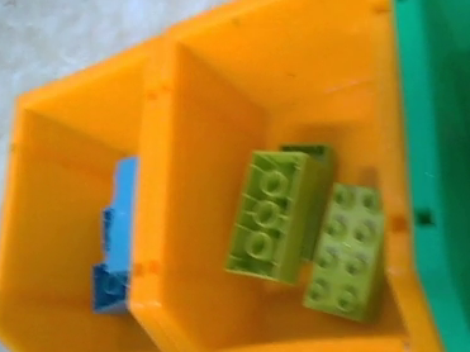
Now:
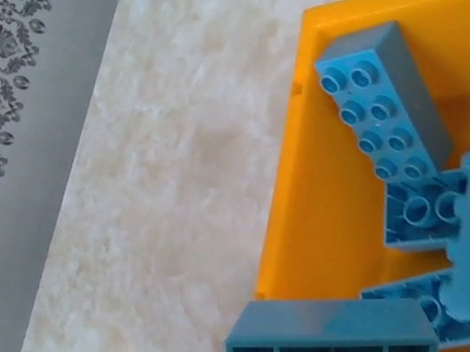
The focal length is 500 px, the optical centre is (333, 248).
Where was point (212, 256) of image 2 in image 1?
hidden
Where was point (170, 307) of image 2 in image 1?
out of view
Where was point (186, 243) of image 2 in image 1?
out of view
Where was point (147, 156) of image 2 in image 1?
out of view
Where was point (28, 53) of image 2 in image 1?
out of view
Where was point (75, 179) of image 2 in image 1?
out of view
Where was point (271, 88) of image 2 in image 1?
hidden
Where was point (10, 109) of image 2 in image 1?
out of view
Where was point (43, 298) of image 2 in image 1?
out of view
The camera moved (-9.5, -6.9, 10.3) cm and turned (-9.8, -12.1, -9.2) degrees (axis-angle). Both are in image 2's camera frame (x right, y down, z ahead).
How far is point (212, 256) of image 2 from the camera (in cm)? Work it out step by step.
Match in image 1: hidden, so can't triangulate
Depth by eye ≈ 34.4 cm
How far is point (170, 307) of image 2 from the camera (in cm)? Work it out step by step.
Match in image 1: out of view, so can't triangulate
Depth by eye ≈ 36.5 cm
